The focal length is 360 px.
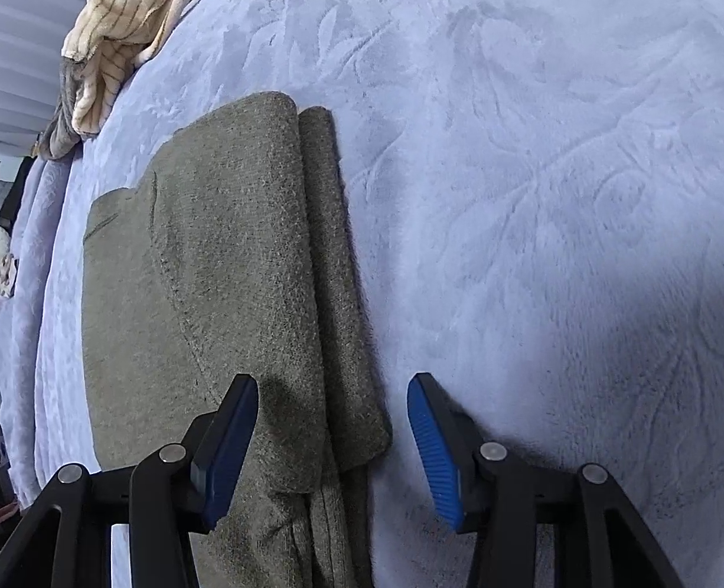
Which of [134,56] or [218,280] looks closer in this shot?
[218,280]

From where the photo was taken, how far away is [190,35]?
25.2 centimetres

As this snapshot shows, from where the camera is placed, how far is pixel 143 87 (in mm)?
288

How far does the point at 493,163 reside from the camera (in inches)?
4.13

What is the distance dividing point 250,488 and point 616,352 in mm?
134

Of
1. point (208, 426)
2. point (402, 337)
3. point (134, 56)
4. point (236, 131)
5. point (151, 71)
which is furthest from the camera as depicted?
point (134, 56)

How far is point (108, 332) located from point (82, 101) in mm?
403

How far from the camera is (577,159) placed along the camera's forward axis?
0.089 meters

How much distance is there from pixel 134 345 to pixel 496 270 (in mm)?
188

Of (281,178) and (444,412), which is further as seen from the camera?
(281,178)

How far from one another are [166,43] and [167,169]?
0.244 meters

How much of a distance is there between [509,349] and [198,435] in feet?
0.300

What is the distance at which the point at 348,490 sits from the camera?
4.83 inches

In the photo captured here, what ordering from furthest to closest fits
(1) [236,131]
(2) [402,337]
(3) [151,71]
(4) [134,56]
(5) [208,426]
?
(4) [134,56] > (3) [151,71] > (1) [236,131] > (2) [402,337] > (5) [208,426]

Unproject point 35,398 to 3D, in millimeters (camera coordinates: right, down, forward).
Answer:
(-698, 234, 521)

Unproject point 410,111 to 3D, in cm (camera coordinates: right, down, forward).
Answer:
(2.0, -6.9, 12.5)

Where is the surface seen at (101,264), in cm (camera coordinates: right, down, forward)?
(-19.2, -2.2, 21.8)

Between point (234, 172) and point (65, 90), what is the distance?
46.9 centimetres

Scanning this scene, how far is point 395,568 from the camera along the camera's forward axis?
0.355 feet

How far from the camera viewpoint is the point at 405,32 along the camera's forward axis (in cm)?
12.7

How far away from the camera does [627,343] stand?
7.9cm

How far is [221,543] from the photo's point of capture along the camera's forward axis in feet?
0.398
